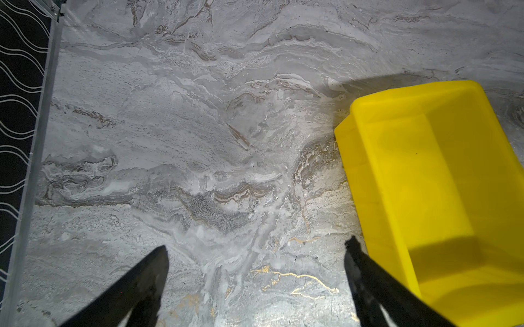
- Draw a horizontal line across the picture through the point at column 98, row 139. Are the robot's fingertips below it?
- Yes.
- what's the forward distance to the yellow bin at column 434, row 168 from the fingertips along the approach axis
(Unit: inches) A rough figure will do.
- 7 inches from the fingertips.
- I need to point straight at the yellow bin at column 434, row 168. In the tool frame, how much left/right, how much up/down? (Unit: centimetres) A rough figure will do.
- It's 27 centimetres right and 5 centimetres down in the gripper's frame.
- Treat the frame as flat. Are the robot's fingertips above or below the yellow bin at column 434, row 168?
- In the frame, the robot's fingertips are below the yellow bin at column 434, row 168.
